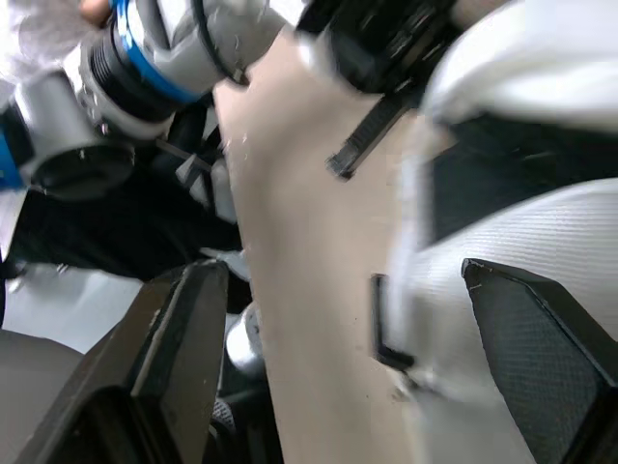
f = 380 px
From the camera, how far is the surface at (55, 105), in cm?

22.5 cm

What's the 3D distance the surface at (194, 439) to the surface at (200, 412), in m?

0.005 m

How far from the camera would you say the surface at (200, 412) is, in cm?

7.0 cm

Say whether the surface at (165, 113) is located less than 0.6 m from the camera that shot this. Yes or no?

yes

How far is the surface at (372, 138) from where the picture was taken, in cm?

17.8 cm

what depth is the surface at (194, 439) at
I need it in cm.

6.7 cm

